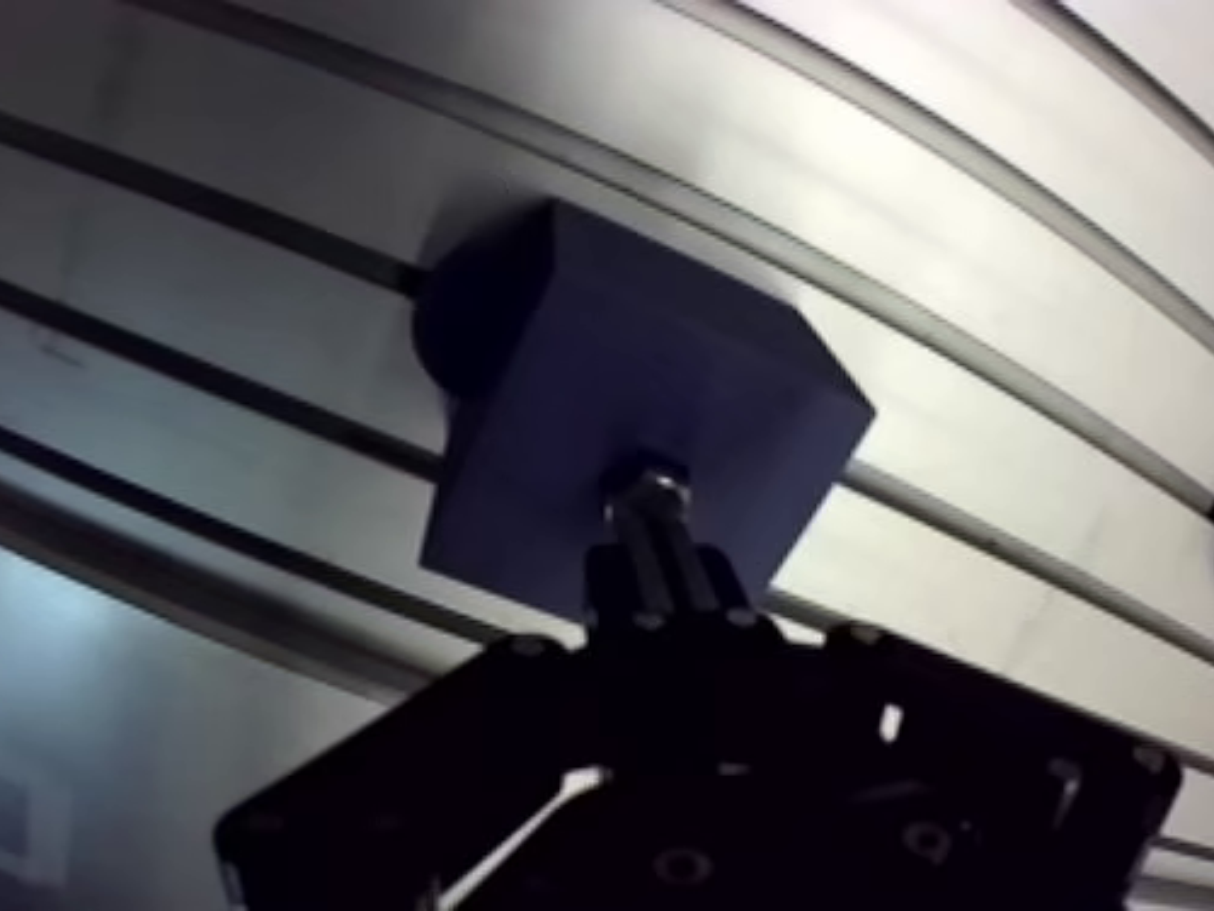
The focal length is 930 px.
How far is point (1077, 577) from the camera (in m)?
0.286
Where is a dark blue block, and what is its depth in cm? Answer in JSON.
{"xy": [609, 354], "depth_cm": 18.0}
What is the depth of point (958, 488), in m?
0.265
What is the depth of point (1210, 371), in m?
0.240
